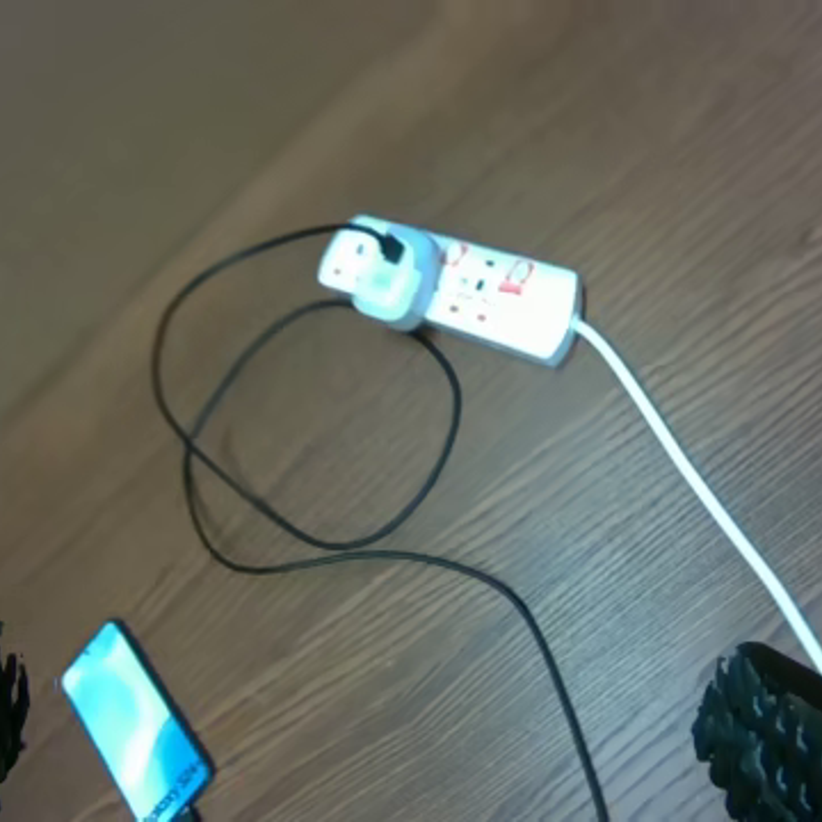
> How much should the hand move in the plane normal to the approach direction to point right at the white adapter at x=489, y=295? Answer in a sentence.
The sideways and vertical offset from the gripper's axis to the white adapter at x=489, y=295 is 2.9in right and 2.9in down.
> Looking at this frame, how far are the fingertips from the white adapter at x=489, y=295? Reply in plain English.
Straight-line range from the fingertips to the white adapter at x=489, y=295: 17.6in.
